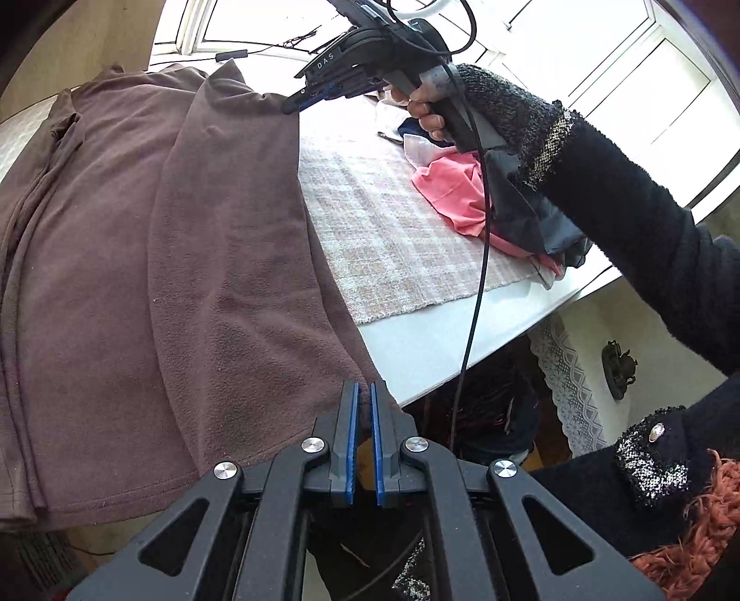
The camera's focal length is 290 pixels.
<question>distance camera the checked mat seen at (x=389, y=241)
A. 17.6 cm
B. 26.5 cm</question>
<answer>B</answer>
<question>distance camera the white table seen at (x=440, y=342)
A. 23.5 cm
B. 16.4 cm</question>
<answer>A</answer>
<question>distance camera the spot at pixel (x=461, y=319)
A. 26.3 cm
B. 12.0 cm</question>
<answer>A</answer>
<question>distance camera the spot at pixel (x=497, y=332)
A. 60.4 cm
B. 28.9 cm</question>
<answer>B</answer>
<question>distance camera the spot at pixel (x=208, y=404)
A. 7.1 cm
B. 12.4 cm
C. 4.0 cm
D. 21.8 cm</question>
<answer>B</answer>
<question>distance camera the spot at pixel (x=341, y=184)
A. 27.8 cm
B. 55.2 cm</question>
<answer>A</answer>
